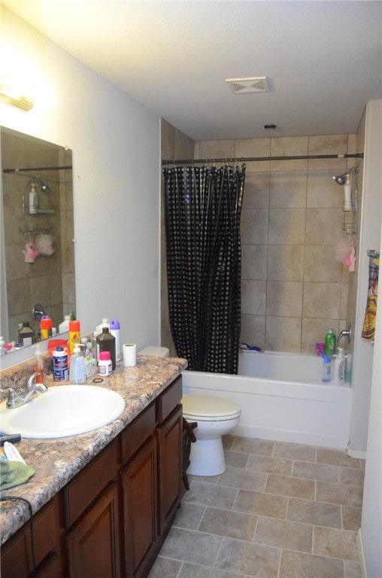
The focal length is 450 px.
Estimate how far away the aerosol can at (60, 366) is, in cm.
186.9
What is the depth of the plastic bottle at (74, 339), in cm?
202.2
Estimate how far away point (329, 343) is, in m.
3.441
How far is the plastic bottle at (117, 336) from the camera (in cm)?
217.2
